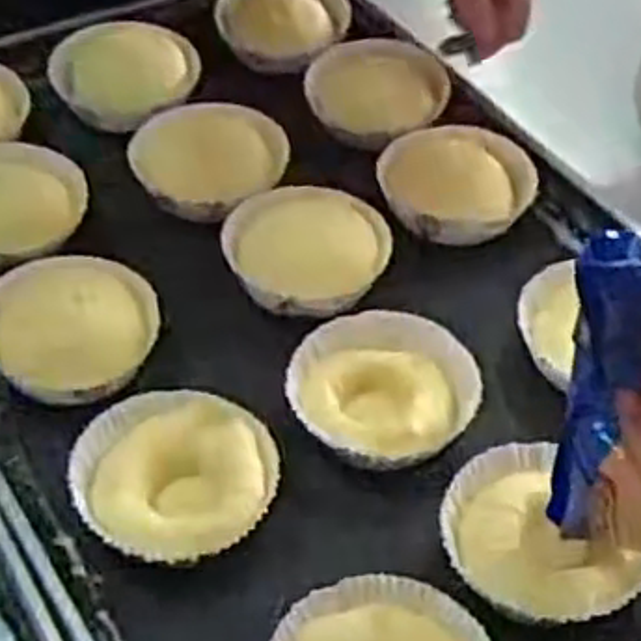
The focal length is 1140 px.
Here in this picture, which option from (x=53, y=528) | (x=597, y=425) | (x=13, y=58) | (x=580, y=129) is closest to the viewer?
(x=597, y=425)

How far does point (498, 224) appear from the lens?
2.321ft

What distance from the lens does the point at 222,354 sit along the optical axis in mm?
675

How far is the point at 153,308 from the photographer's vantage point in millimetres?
637

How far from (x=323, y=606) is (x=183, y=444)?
121 millimetres

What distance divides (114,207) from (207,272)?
0.238ft

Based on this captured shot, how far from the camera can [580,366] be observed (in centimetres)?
51.4

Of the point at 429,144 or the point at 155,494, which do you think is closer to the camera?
the point at 155,494

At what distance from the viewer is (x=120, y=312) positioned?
0.624 metres

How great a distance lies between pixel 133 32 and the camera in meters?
0.801

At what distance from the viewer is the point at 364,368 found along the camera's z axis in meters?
0.611

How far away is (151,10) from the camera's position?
88.5 cm

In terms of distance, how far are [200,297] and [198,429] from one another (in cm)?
12.4

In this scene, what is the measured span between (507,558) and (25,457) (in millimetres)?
248

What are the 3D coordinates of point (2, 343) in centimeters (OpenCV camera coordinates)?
(-16.5, 1.2, 59.9)

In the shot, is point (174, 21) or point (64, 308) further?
point (174, 21)

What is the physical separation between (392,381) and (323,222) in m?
0.122

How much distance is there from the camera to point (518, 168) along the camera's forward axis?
2.331ft

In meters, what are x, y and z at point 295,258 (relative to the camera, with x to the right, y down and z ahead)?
(-0.015, -0.036, 0.665)

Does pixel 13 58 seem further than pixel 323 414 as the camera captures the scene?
Yes

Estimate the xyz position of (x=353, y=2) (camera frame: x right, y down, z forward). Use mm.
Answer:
(26, -249, 896)

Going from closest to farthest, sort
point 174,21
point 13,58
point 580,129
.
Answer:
point 13,58 → point 174,21 → point 580,129

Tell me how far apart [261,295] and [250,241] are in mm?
34
